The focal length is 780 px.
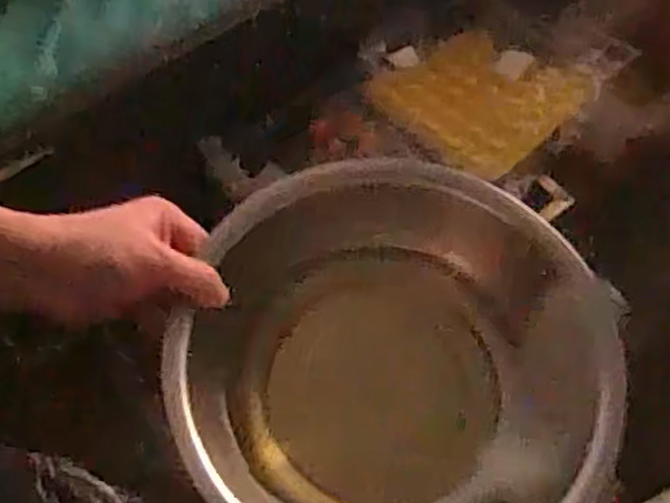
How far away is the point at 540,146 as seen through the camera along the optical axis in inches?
52.06

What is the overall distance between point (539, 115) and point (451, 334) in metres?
0.864

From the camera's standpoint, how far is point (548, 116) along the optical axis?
4.335 ft

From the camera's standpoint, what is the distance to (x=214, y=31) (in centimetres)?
121.9

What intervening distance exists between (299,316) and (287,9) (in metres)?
0.767

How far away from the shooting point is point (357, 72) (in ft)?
4.221

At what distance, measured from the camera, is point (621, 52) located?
1350 mm

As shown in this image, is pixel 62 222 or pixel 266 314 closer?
pixel 62 222

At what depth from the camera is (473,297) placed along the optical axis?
56.2 cm

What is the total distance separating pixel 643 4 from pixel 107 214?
46.87 inches

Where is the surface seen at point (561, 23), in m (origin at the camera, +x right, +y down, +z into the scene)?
(0.393, -0.395, 1.373)

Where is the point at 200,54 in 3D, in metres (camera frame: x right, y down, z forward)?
(-0.215, -0.313, 1.256)

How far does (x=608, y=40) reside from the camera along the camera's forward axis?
1.361 meters

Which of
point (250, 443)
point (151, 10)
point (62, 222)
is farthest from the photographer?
point (151, 10)

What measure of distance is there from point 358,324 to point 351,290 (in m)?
0.026

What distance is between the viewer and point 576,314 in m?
0.533

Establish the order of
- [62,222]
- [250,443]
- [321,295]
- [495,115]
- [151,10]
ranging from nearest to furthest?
[62,222] → [250,443] → [321,295] → [151,10] → [495,115]

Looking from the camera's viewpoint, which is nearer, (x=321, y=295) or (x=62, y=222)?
(x=62, y=222)

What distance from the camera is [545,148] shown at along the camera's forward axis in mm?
1309

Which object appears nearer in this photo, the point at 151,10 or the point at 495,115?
the point at 151,10

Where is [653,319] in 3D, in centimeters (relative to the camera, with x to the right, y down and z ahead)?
(33.3, 7.1, 81.9)

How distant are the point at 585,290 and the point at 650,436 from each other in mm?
395

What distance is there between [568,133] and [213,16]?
1.989ft
